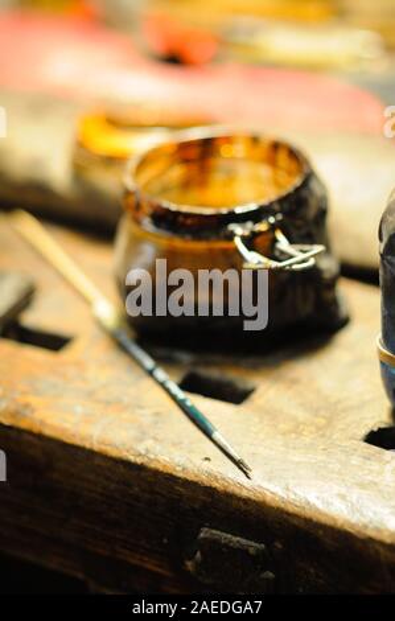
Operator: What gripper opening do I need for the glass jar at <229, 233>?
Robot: Approx. 10.6 centimetres.
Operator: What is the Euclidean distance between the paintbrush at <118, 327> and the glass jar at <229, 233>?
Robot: Approx. 8.1 centimetres.
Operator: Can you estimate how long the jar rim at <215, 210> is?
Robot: Approx. 7.6 centimetres.
